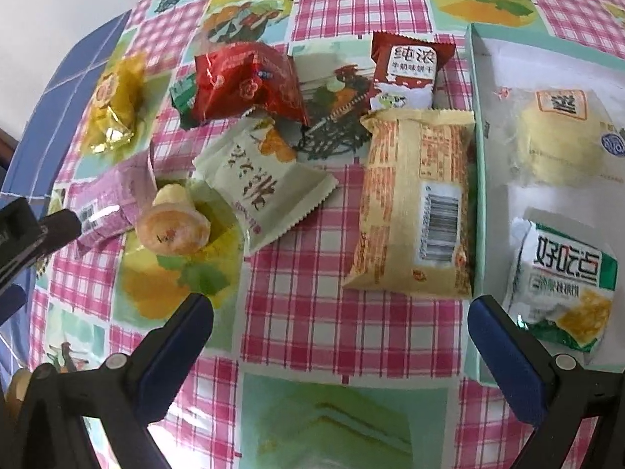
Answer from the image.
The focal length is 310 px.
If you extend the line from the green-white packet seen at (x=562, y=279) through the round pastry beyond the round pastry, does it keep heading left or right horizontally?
Left.
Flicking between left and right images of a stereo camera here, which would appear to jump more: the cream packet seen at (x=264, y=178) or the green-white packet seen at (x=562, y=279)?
The green-white packet.
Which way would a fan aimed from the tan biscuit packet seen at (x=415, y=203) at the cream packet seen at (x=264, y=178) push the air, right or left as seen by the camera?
Left.
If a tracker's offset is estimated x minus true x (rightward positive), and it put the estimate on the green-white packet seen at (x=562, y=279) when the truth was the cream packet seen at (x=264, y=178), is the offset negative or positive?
Positive.
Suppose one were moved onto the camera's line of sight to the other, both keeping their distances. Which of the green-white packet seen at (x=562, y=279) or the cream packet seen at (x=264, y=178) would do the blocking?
The green-white packet.
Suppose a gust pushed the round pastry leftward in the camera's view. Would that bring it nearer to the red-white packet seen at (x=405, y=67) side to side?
No.
